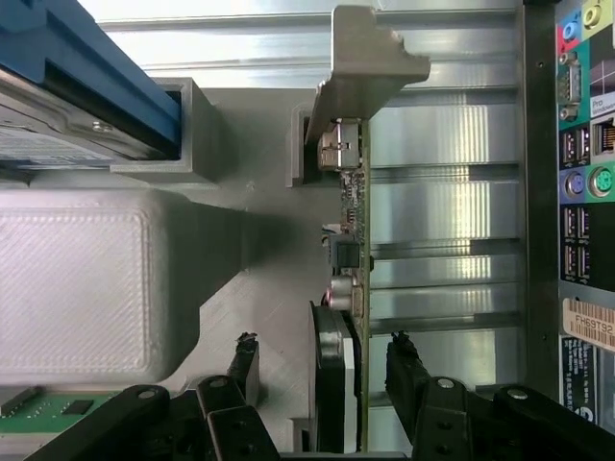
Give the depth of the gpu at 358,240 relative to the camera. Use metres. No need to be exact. 0.12 metres.
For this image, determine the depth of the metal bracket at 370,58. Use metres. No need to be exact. 0.07 metres.
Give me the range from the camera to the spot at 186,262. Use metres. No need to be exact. 0.06 metres.
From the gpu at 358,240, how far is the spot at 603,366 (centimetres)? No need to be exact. 15 centimetres.
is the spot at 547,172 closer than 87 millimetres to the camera No.
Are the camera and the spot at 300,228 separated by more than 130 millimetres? Yes.
